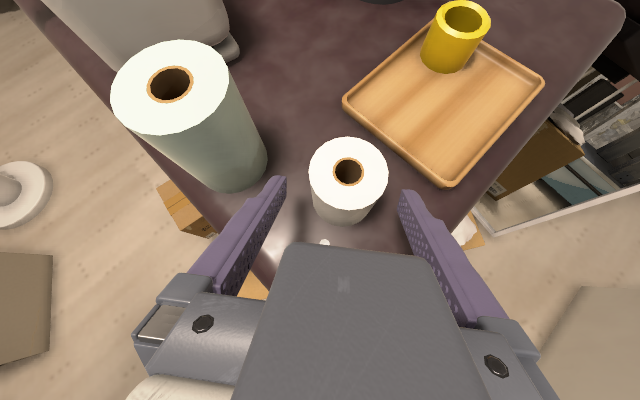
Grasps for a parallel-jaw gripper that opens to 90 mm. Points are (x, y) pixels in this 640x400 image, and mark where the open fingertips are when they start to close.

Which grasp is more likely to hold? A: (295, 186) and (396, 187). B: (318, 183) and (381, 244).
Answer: A

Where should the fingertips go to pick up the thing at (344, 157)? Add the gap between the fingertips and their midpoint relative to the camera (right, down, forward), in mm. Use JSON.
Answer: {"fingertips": [[299, 175], [391, 198]], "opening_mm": 77, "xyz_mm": [20, -11, 192]}

